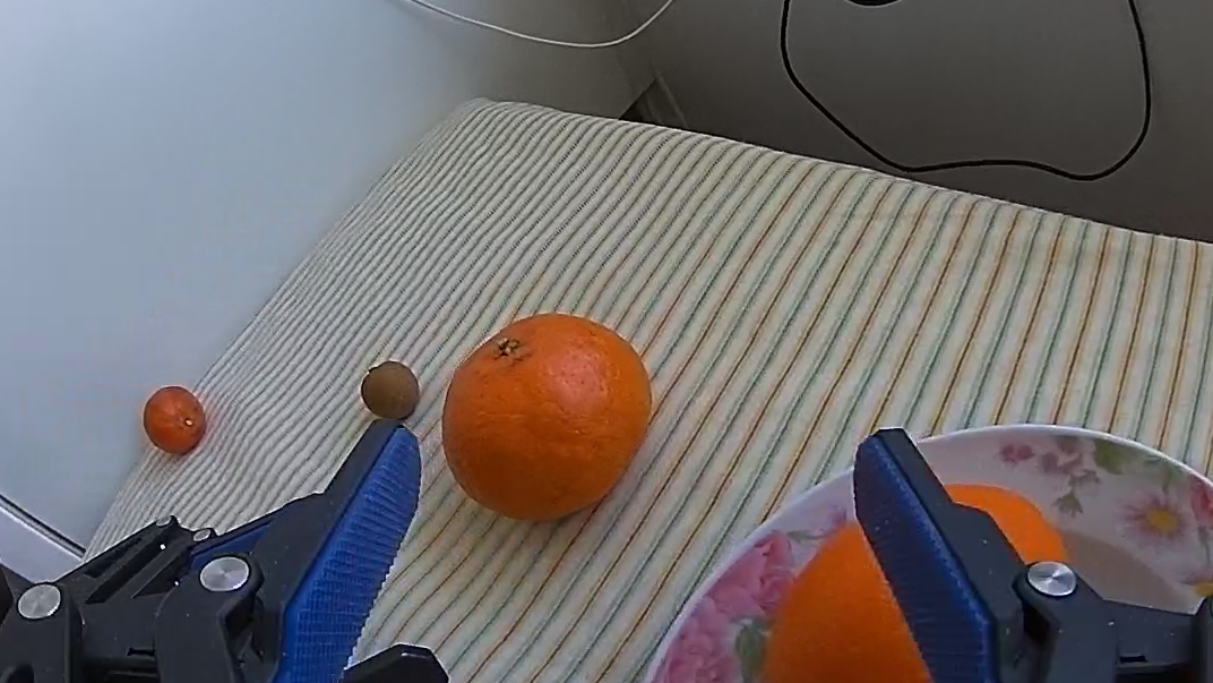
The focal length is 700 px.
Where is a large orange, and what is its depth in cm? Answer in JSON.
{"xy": [545, 416], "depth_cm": 20.3}
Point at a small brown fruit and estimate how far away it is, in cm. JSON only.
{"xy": [390, 390], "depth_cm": 28.4}
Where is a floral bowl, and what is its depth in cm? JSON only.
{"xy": [1194, 501], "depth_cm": 12.5}
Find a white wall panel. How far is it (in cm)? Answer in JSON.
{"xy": [62, 48], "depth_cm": 27.7}
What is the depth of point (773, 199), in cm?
29.6
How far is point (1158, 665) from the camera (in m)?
0.053
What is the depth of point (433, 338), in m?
0.321
